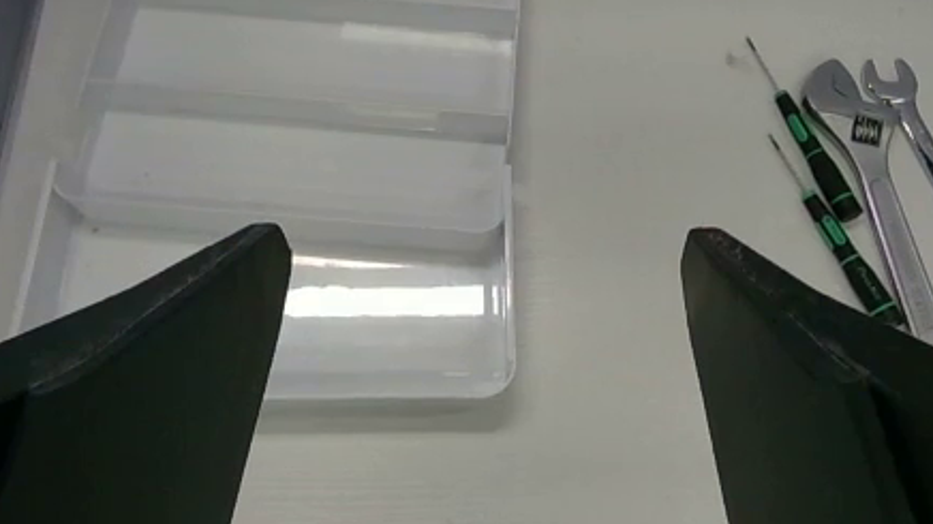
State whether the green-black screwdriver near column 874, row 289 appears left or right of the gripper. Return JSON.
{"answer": "right"}
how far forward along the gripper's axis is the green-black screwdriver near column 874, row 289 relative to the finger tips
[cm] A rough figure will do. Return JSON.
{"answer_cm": 17}
